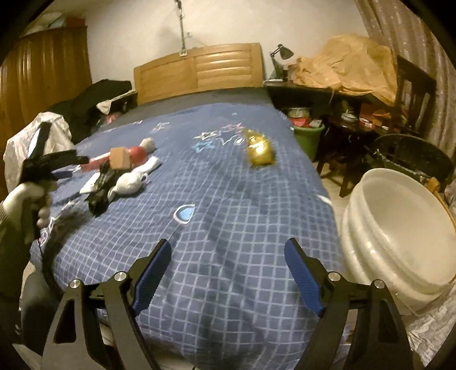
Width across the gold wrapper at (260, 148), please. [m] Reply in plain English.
About 0.047 m.
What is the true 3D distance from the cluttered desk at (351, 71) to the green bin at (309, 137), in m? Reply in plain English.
The distance is about 0.727 m.
